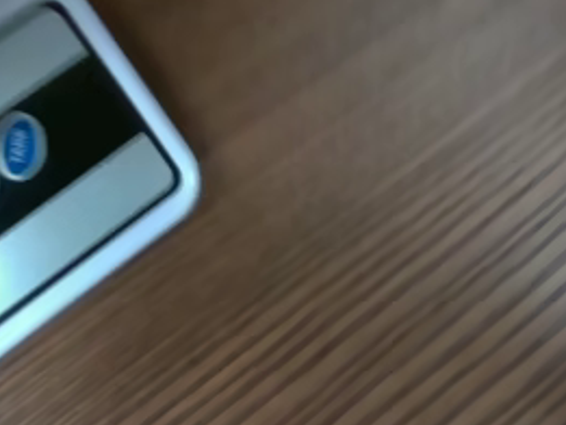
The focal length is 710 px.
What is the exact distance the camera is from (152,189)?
180 millimetres

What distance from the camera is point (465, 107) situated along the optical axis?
0.226 m

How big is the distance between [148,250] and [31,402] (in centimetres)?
5.2

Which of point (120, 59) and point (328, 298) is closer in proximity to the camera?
point (120, 59)

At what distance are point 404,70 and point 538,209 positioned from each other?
0.063 m

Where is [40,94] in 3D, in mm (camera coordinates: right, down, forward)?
(-58, -28, 170)

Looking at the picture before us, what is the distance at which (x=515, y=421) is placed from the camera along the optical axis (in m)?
0.225

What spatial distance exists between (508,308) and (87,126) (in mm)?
141

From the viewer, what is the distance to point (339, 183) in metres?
0.213

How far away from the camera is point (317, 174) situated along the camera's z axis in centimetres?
21.1

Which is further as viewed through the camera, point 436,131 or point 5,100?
point 436,131

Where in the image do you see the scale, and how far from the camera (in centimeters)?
[29, 178], 16.9 centimeters

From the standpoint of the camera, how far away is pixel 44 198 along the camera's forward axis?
0.171 m

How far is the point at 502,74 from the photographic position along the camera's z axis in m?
0.230

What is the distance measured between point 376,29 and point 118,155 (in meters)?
0.090

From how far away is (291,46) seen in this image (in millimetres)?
210

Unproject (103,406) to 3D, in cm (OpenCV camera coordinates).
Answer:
(-5.0, 5.4, 19.0)

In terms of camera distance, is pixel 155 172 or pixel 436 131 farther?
pixel 436 131
